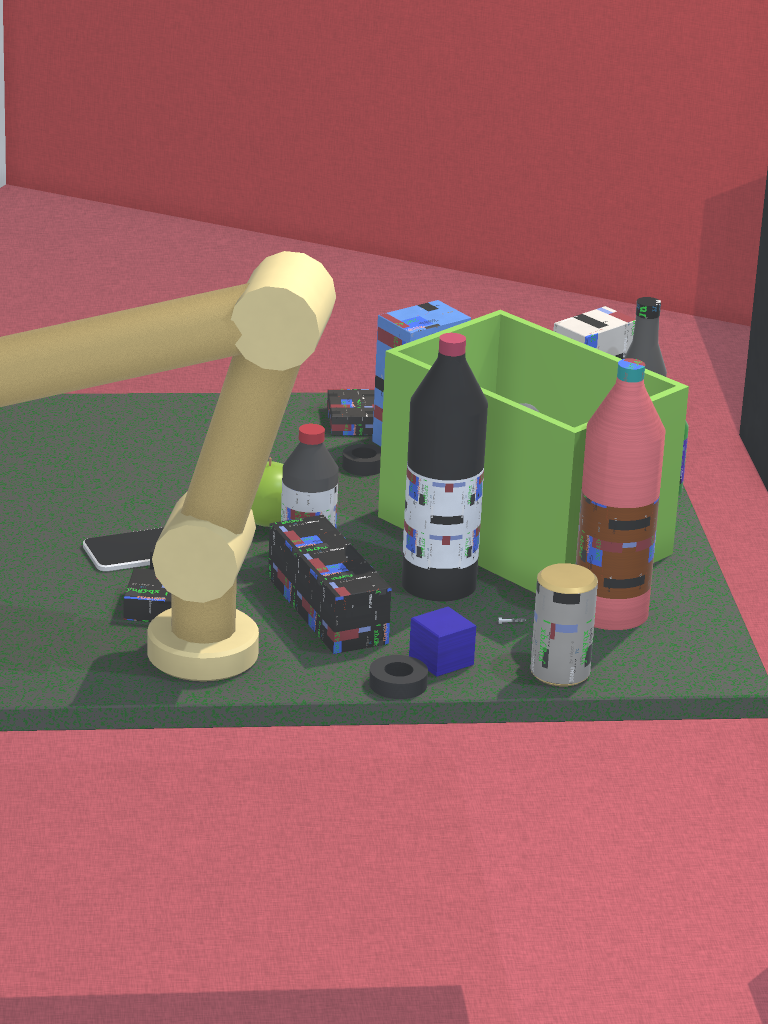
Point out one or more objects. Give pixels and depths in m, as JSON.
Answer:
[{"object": "can", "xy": [563, 624], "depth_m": 3.119}]

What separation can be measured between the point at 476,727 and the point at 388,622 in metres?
1.66

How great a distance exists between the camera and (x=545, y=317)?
6472 millimetres

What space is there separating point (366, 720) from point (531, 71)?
354.2 centimetres

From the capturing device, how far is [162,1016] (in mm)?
4094

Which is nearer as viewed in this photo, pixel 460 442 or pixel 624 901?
pixel 460 442

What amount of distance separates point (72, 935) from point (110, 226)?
2.92 meters

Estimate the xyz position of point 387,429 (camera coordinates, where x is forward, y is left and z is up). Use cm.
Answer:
(345.1, -0.4, 9.9)

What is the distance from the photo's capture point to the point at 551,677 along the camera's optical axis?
3151 millimetres

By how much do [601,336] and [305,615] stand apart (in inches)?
24.09

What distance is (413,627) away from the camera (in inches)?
125.14

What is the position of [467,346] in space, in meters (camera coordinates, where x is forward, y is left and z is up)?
(3.504, -0.102, 0.201)

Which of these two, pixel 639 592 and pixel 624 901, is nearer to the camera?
pixel 639 592

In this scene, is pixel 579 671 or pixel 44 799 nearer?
pixel 579 671

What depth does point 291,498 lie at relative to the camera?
335.1 cm

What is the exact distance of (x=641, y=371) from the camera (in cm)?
317.1

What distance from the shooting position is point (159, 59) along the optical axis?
22.265 ft

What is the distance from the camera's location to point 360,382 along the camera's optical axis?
20.038 feet
